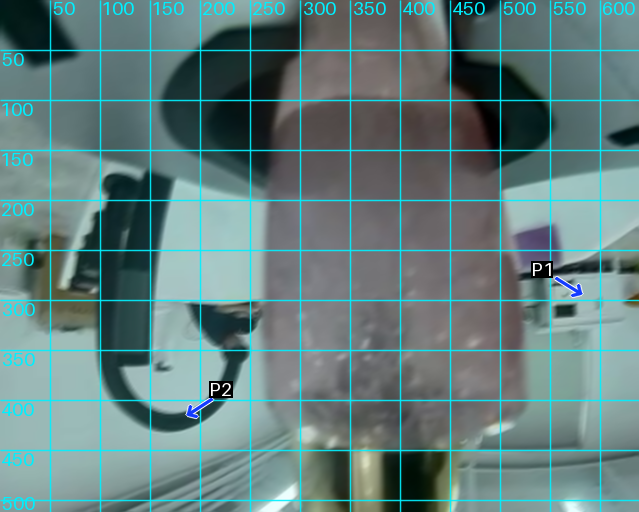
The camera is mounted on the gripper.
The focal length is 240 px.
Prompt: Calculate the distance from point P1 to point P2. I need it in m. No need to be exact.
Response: 3.5 m

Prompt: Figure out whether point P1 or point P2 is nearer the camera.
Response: Point P2

